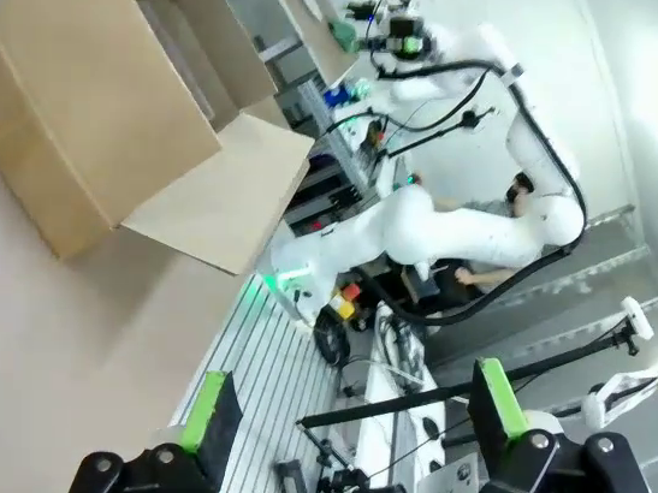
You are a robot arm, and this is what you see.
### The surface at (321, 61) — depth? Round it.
194 centimetres

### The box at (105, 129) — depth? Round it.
34 centimetres

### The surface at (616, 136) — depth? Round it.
310 centimetres

